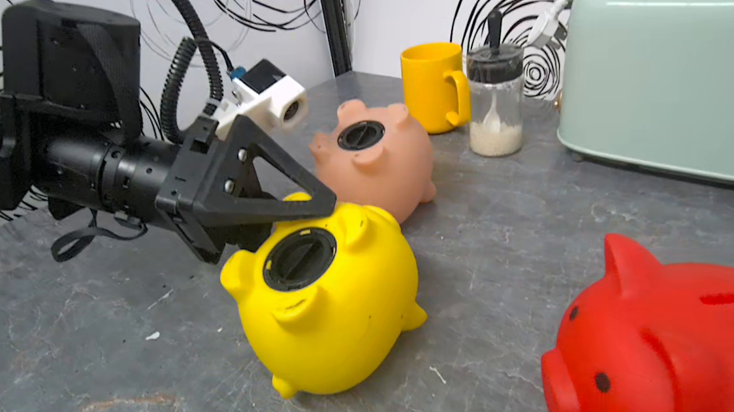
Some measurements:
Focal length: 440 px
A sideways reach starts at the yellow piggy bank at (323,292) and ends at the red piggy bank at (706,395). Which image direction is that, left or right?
right
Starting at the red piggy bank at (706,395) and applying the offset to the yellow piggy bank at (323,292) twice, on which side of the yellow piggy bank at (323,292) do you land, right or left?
left
